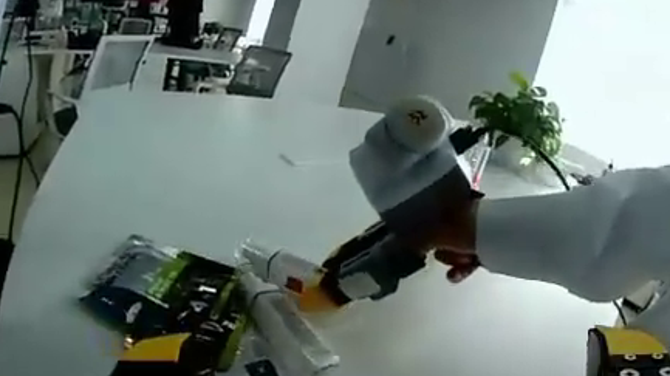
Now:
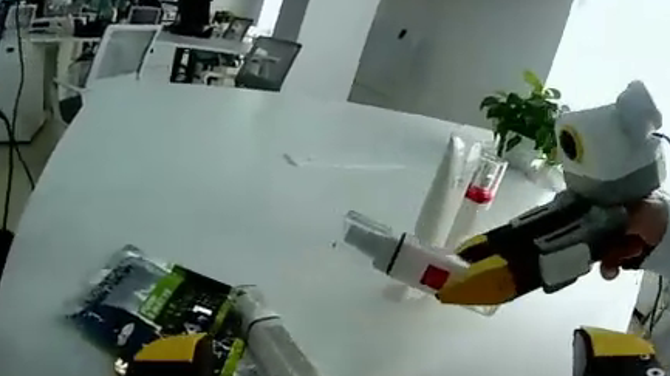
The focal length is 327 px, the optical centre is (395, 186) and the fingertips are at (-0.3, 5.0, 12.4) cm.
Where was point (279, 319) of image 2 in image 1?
[281, 292]
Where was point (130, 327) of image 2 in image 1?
[138, 306]
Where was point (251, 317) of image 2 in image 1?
[254, 291]
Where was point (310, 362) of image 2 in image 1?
[310, 329]
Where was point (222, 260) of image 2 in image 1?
[224, 246]
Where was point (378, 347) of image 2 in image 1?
[377, 317]
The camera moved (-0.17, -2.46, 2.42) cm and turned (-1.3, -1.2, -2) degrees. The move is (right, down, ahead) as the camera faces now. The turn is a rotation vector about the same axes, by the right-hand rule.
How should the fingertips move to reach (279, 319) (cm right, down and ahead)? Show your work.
Match in image 1: (281, 292)
Lens distortion: too large to triangulate
Depth ≈ 23.0 cm
Right of the camera ≈ -9.1 cm
Down from the camera ≈ 10.5 cm
From the fingertips = (right, down, depth) - fingertips = (-9.1, 10.5, 23.0) - (-0.3, 5.0, 12.4) = (-8.8, 5.5, 10.6) cm
Between the fingers? no
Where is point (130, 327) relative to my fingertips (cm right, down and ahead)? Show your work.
Match in image 1: (138, 306)
Lens distortion: too large to triangulate
Depth ≈ 17.3 cm
Right of the camera ≈ -20.6 cm
Down from the camera ≈ 11.0 cm
From the fingertips = (right, down, depth) - fingertips = (-20.6, 11.0, 17.3) - (-0.3, 5.0, 12.4) = (-20.3, 6.0, 4.9) cm
Between the fingers? no
